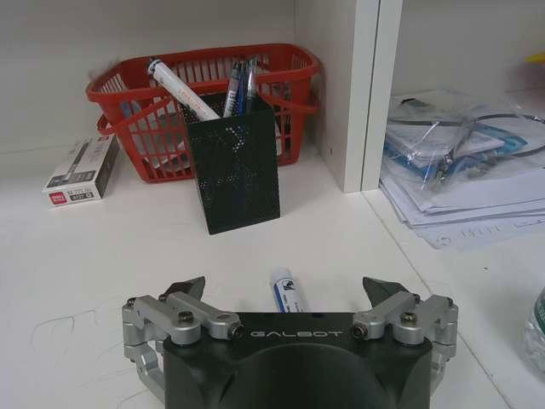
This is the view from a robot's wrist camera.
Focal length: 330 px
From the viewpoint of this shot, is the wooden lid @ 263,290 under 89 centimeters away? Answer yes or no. not in view
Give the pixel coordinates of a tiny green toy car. tiny green toy car not visible
